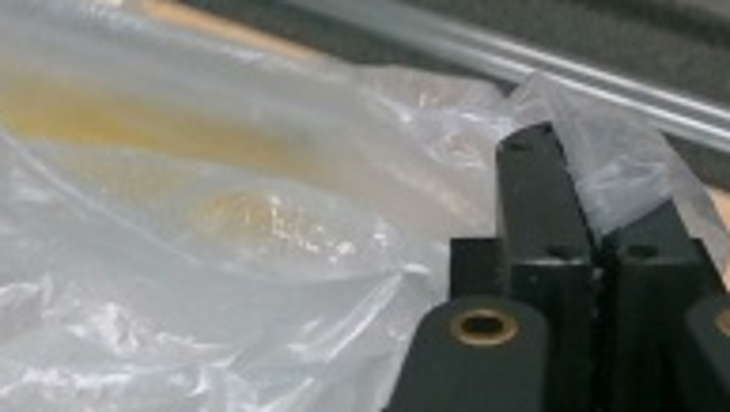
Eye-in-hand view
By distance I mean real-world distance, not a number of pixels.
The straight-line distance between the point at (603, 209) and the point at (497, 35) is 131 centimeters.
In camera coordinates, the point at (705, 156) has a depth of 117 centimeters.
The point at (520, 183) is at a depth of 10 centimeters.
